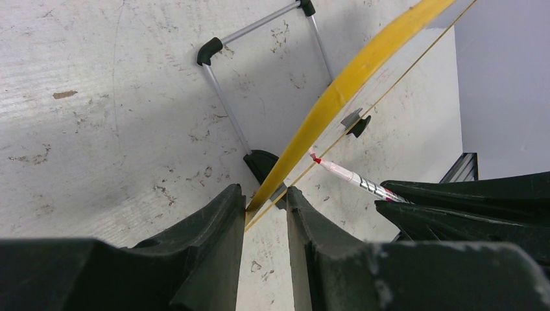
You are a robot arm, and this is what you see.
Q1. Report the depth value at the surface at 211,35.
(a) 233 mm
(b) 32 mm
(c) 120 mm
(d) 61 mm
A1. (a)

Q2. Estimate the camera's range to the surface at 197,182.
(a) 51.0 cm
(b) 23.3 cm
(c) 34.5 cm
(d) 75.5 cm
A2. (b)

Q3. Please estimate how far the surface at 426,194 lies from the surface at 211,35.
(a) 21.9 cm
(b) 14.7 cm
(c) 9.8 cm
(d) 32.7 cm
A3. (a)

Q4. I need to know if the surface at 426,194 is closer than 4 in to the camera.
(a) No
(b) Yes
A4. (a)

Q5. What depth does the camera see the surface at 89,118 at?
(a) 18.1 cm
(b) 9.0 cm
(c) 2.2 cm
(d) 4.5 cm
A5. (a)

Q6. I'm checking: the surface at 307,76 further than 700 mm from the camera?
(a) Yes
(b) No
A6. (b)

